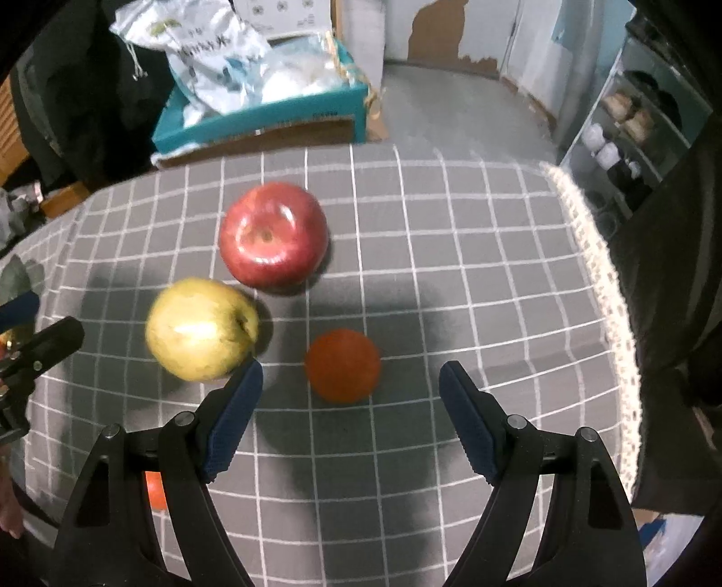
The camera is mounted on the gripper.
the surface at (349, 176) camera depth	9.0in
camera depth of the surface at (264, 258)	6.3in
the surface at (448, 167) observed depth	8.8in
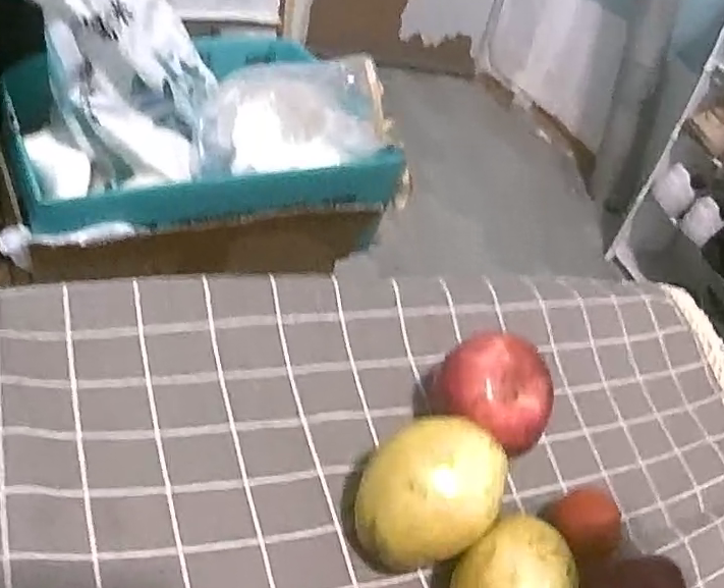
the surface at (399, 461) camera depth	11.2in
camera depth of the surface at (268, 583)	10.6in
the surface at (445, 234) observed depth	48.2in
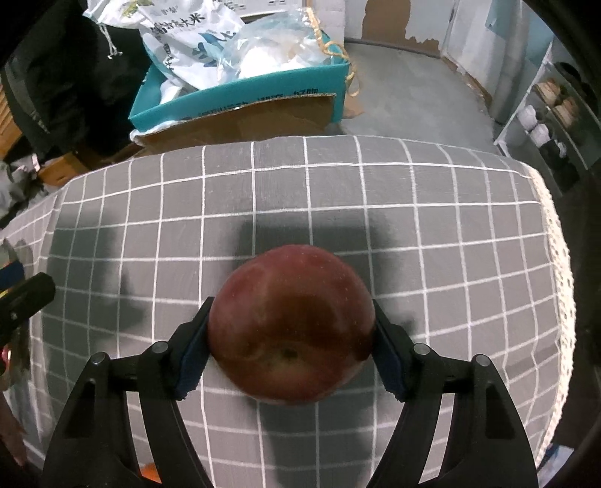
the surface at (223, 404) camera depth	5.2in
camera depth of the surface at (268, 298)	3.1in
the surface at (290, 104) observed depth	12.4in
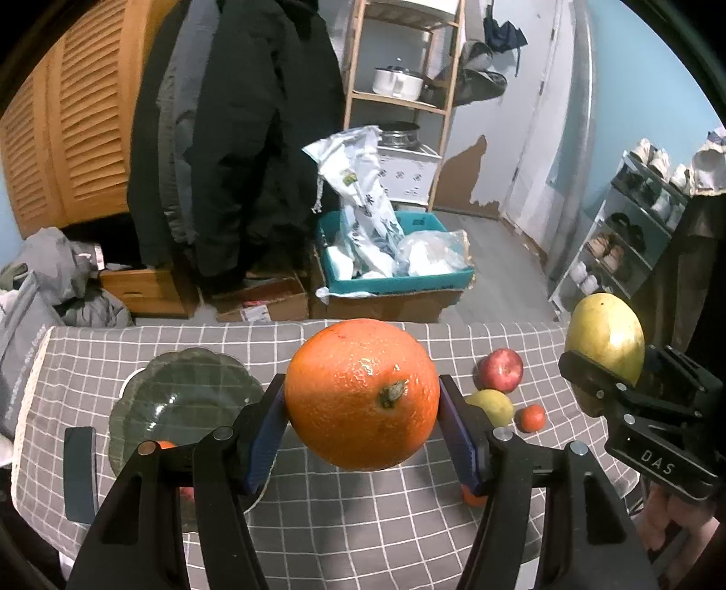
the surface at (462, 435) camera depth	3.1in
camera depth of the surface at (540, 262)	60.0in
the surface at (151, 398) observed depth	11.8in
